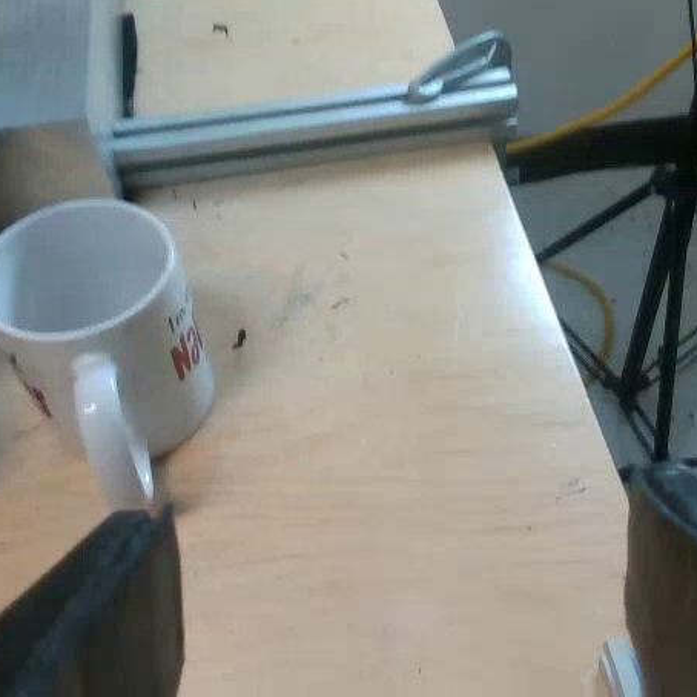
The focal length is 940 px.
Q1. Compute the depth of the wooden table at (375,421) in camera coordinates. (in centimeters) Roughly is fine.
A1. Depth: 44 centimeters.

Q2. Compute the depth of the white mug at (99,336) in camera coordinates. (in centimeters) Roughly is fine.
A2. Depth: 37 centimeters.

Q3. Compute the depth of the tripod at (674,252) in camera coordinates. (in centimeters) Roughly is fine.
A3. Depth: 109 centimeters.

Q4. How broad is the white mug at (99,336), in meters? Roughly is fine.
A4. Approximately 0.08 meters.

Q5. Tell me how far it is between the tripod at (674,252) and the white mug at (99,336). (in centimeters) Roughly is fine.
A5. Roughly 86 centimeters in a straight line.

